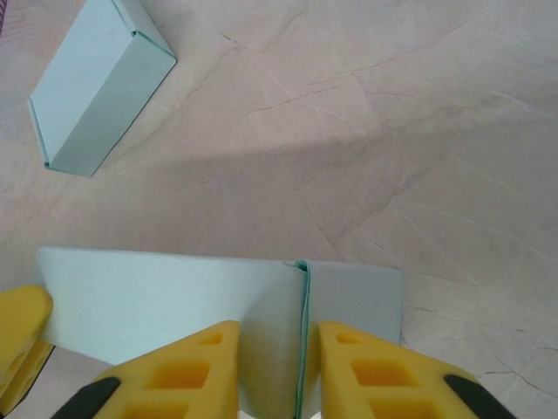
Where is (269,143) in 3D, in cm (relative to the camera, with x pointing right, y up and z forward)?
(-0.3, 4.4, 22.8)

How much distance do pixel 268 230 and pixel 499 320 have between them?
128 mm

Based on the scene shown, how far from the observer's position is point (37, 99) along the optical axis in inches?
13.45

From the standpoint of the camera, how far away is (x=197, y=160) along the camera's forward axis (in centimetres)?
26.3

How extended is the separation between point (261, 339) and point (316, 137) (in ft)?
0.481

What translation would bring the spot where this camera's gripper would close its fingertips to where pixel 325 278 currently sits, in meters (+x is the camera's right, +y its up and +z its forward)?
(0.012, 0.017, 0.001)

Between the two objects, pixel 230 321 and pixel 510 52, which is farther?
pixel 510 52

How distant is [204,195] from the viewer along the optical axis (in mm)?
254

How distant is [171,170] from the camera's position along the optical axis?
10.94 inches

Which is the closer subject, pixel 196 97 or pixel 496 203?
pixel 496 203

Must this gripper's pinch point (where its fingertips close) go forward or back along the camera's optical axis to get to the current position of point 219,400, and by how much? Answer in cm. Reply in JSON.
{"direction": "back", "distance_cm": 3.2}

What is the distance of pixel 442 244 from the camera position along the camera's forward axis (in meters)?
0.163

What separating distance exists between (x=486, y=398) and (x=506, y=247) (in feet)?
0.379

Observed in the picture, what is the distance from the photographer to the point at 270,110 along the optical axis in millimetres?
232

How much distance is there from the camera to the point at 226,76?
0.852 ft

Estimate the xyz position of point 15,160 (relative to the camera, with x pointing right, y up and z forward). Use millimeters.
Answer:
(-348, 68, 455)

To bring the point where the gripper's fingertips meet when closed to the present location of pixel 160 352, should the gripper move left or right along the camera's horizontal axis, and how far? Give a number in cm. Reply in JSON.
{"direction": "left", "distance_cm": 2.6}

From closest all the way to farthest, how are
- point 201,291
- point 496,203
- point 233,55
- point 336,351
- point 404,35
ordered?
point 336,351
point 201,291
point 496,203
point 404,35
point 233,55

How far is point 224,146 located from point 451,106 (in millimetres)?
148

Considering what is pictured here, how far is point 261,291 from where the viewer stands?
90mm

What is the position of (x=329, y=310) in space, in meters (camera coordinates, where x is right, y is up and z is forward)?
(0.015, -0.028, 0.095)

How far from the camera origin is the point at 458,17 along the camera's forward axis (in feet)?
0.571

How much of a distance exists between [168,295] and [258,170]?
0.435 ft

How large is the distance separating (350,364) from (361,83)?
171 mm

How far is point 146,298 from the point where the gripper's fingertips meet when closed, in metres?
0.052

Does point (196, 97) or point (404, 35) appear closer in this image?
point (404, 35)

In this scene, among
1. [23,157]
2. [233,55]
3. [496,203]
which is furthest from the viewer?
[23,157]
